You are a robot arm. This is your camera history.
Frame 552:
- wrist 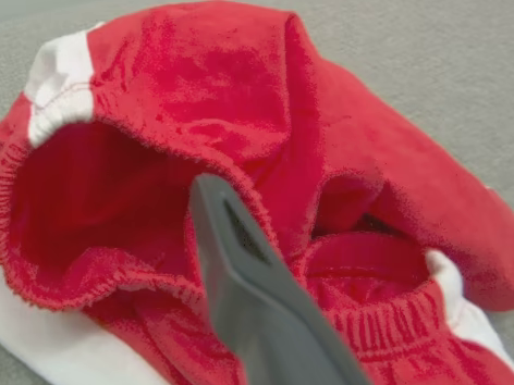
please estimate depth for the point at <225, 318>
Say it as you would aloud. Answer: three inches
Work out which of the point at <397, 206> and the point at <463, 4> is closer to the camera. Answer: the point at <397, 206>
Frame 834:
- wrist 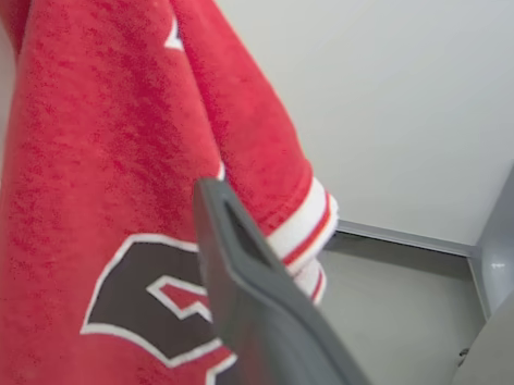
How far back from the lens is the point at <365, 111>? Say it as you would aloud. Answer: twenty-nine inches
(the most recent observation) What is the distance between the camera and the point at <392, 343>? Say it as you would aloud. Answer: thirty-one inches
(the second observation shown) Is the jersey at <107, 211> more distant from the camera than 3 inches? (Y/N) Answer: Y
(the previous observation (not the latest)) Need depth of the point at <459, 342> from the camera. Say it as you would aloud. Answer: seven inches
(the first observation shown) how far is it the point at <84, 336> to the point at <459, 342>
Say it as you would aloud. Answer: five inches
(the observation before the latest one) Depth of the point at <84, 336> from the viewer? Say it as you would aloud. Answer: seven inches
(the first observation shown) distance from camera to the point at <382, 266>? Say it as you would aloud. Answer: eight inches
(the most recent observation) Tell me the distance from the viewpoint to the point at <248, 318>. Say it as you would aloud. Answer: three inches
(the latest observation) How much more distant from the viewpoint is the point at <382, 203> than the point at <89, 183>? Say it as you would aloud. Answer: twenty-seven inches
